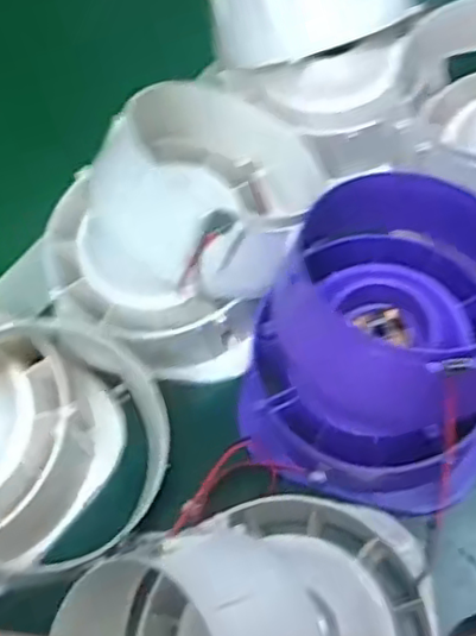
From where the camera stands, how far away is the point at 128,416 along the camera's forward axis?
429 mm

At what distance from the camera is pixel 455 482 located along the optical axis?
378 millimetres

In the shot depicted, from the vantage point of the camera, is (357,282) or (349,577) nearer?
(349,577)

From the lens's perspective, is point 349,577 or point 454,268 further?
point 454,268

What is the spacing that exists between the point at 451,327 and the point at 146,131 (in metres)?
0.203

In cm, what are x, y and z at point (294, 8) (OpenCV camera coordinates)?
(3.3, -17.2, 41.6)

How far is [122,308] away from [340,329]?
0.134 meters

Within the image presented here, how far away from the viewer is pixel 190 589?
285 mm

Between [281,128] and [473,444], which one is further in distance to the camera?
[281,128]

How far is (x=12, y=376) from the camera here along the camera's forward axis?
1.297ft

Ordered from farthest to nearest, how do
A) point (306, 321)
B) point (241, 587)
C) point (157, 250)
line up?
point (157, 250)
point (306, 321)
point (241, 587)

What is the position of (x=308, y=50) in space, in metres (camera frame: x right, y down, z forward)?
(0.041, -0.152, 0.422)

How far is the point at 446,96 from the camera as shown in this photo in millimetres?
433

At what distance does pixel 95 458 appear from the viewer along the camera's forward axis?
422mm

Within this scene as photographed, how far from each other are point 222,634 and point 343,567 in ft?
0.240

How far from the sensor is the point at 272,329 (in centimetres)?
37.3

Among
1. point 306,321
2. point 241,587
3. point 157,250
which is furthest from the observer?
point 157,250

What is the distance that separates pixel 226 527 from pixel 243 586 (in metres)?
0.045

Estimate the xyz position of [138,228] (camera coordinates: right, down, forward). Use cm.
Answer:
(-5.3, -4.9, 42.1)

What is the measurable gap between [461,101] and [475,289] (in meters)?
0.125

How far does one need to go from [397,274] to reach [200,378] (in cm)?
12.6

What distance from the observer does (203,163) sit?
44.0 centimetres

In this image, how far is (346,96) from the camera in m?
0.443
